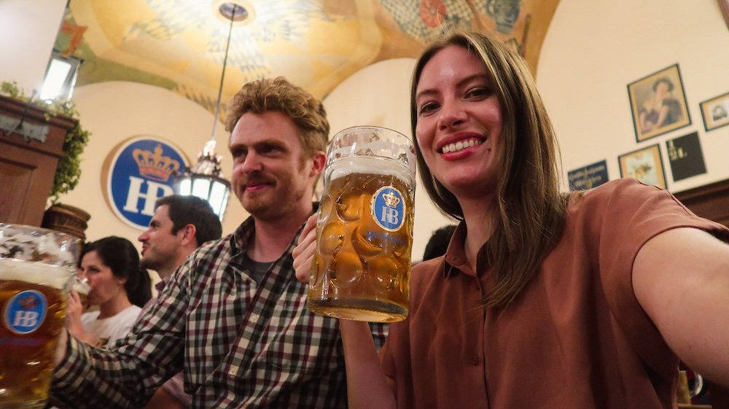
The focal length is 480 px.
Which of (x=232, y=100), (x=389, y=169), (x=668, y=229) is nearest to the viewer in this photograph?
(x=668, y=229)

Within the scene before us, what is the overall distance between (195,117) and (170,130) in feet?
1.57

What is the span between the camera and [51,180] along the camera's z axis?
9.92 feet

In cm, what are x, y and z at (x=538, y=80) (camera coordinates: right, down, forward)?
(157, -112, 435)

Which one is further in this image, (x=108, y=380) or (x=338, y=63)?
(x=338, y=63)

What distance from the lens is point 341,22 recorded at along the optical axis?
598 cm

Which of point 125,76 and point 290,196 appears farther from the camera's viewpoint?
point 125,76

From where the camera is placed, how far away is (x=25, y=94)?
3.16m

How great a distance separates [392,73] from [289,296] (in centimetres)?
498

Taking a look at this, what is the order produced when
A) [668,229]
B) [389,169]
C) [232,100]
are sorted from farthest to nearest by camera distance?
[232,100]
[389,169]
[668,229]

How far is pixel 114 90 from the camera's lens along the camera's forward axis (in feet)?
23.1

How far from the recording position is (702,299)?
478 mm

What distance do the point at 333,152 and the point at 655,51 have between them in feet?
11.8

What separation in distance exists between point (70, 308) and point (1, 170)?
199 centimetres

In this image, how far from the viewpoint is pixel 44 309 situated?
70 centimetres

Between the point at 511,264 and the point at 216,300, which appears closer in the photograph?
the point at 511,264

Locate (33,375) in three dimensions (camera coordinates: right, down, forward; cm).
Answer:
(-47, 24, 68)

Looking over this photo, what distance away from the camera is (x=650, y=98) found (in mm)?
3432

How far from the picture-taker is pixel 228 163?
7.98m

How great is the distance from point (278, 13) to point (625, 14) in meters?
3.99

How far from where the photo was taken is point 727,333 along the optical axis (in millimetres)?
452

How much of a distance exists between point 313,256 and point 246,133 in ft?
2.90

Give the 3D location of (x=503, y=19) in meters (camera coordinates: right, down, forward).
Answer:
(1.33, -1.77, 4.61)
